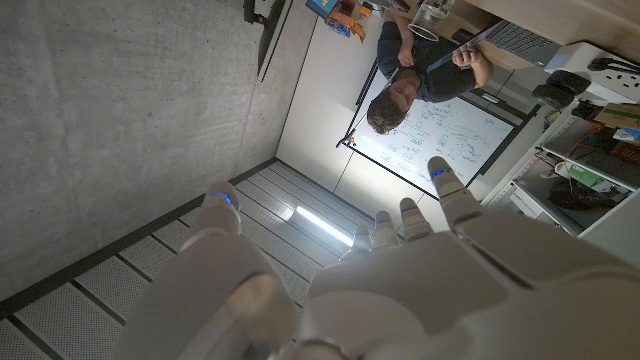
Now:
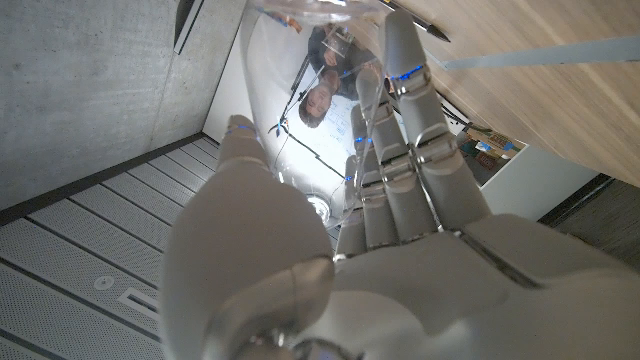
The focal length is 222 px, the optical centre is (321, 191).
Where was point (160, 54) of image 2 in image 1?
[243, 91]
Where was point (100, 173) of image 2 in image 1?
[200, 197]
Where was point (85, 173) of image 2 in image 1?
[189, 198]
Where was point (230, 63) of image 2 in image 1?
[298, 92]
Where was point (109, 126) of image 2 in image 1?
[206, 157]
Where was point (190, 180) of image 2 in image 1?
[268, 201]
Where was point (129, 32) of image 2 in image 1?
[222, 76]
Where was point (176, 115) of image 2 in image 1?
[255, 143]
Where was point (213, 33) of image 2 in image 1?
[284, 66]
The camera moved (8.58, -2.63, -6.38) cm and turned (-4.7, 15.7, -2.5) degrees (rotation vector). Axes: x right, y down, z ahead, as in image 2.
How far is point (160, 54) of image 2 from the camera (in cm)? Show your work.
Same point in image 1: (243, 91)
Lens distortion: small, but non-square pixels can throw off triangulation
Depth ≈ 151.0 cm
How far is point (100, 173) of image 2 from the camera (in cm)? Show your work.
Same point in image 1: (200, 197)
Lens distortion: small
Without the rotation = (200, 197) rotated by (4.7, -15.7, 2.5) degrees = (104, 170)
Disparity in x = 104 - 100 = 4 px, too small to triangulate
Depth ≈ 156.7 cm
